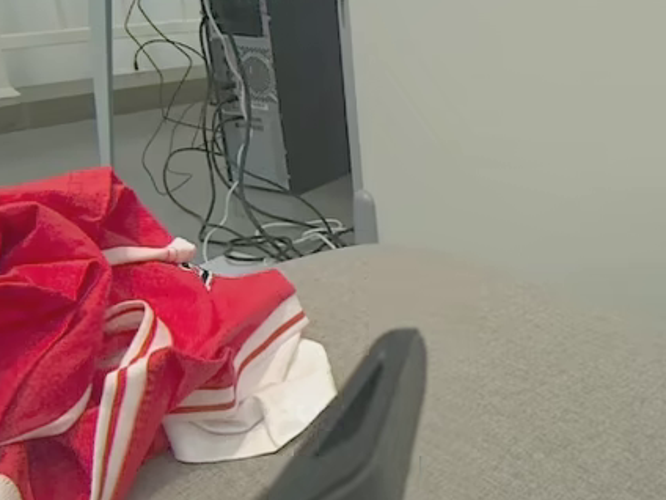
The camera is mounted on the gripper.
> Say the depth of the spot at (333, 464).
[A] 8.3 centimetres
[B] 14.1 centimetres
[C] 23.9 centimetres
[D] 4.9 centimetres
A
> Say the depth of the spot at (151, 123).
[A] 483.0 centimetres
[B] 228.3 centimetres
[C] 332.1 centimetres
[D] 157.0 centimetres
B
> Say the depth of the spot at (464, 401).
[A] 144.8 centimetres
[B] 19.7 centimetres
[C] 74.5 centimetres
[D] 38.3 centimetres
D
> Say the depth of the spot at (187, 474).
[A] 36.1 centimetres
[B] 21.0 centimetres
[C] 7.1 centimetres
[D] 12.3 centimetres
A
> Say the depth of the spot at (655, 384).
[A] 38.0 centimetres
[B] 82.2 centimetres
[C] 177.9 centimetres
A
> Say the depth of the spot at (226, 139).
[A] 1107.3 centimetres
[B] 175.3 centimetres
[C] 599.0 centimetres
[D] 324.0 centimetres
B
